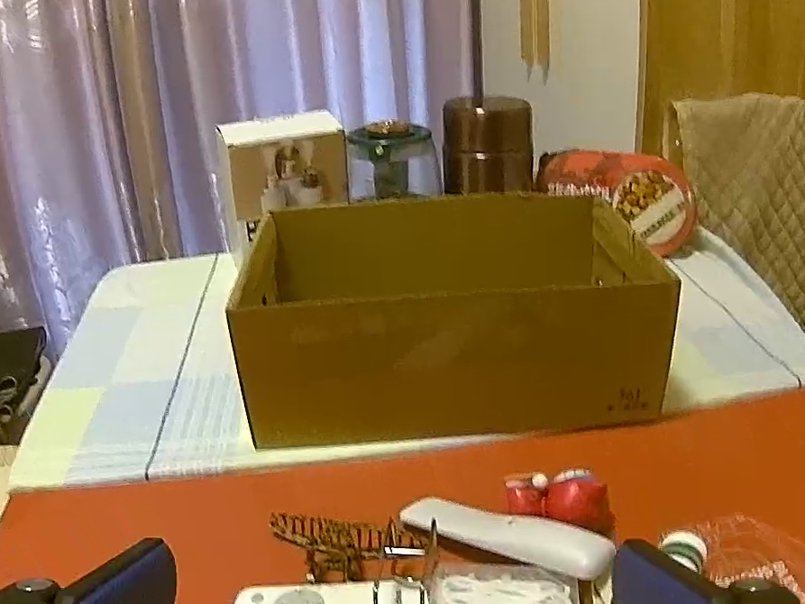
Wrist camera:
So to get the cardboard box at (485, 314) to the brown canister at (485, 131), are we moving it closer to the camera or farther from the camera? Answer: Farther
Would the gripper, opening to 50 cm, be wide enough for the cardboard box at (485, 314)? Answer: Yep
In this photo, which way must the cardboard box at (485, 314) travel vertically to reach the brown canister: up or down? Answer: Up
